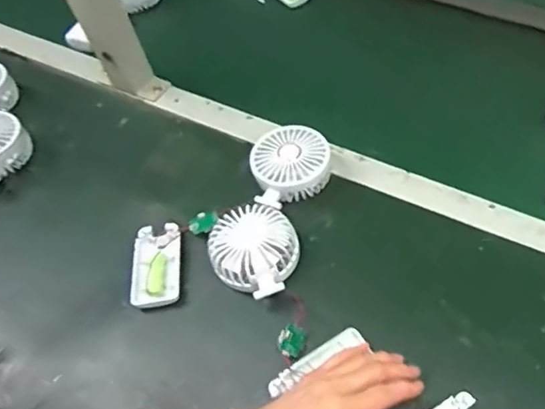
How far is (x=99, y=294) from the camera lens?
1.883 ft

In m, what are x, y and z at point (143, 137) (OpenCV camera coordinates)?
(-0.149, -0.081, 0.714)

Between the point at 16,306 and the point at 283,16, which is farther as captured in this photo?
the point at 283,16

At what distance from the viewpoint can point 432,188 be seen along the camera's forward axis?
1.936 ft

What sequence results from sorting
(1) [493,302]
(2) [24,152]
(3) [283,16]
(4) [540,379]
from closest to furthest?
(4) [540,379]
(1) [493,302]
(2) [24,152]
(3) [283,16]

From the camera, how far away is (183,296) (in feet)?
1.84

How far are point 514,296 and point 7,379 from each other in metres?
0.48

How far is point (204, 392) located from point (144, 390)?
5.3 cm

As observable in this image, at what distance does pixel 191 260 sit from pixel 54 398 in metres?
0.17

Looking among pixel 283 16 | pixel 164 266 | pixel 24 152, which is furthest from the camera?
pixel 283 16

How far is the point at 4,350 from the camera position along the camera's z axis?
1.824 ft

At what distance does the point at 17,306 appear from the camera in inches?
23.00

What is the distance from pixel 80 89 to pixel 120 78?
67 millimetres

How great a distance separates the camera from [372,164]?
2.044 ft

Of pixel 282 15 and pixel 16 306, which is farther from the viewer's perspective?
pixel 282 15

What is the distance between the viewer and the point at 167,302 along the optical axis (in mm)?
558

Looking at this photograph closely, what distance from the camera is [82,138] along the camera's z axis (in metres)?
0.74

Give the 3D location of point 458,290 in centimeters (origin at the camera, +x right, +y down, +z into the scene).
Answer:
(19.4, 9.0, 51.5)

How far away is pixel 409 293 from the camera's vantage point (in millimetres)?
529

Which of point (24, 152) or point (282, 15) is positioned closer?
point (24, 152)

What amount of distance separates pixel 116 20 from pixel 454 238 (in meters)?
0.48

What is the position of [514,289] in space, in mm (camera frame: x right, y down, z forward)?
(246, 86, 493)

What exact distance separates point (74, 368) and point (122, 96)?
1.215ft
